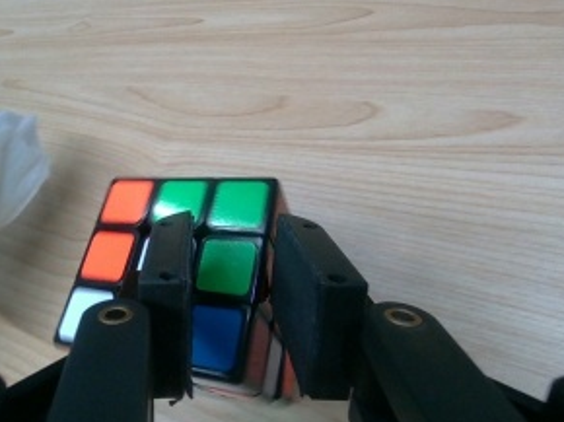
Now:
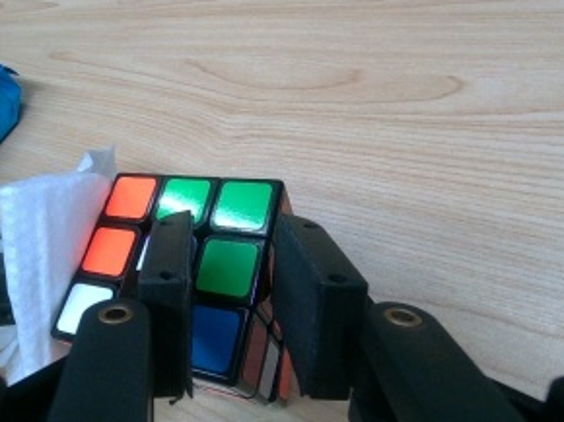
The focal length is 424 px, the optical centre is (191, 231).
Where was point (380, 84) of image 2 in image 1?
[303, 110]
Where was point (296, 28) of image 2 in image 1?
[230, 55]
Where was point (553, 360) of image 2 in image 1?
hidden
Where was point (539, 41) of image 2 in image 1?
[444, 68]
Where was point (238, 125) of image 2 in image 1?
[172, 152]
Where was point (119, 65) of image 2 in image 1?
[67, 93]
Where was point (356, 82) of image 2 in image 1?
[282, 109]
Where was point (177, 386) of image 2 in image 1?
on the gripper
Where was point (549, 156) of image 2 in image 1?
[448, 180]
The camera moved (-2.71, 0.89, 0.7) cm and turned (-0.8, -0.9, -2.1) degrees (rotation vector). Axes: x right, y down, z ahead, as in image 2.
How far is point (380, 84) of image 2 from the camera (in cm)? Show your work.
In image 1: (303, 110)
Lens distortion: small
Without the rotation = (303, 110) rotated by (0.8, 0.9, 2.1) degrees = (315, 107)
Disparity in x = 315 - 380 = -65 px
Pixels from centre = 315 - 191 = 124 px
Depth = (focal length * move right - pixels from centre * move ahead) / disparity = (424 * (-2.71) - 124 * 0.7) / (-65) = (-1149.04 - 86.8) / (-65) = -1235.84 / (-65) = 19.0 cm
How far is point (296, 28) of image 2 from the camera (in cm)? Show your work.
In image 1: (230, 55)
Lens distortion: small
Without the rotation = (230, 55) rotated by (0.8, 0.9, 2.1) degrees = (244, 49)
Disparity in x = 244 - 296 = -52 px
Pixels from centre = 244 - 191 = 53 px
Depth = (focal length * move right - pixels from centre * move ahead) / disparity = (424 * (-2.71) - 53 * 0.7) / (-52) = (-1149.04 - 37.1) / (-52) = -1186.14 / (-52) = 22.8 cm
